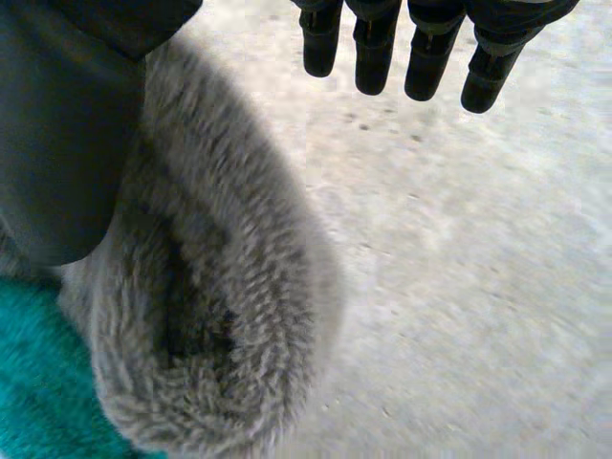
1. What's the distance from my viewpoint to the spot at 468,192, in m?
Estimated at 0.534 metres.
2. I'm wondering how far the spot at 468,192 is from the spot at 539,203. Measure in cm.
approx 10.2 centimetres
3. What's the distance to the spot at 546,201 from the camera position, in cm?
Roughly 53.0 centimetres.
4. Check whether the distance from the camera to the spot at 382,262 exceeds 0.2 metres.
yes
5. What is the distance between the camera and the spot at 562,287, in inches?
Looks like 21.7 inches.
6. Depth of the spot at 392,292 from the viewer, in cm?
It's roughly 56.8 centimetres from the lens.
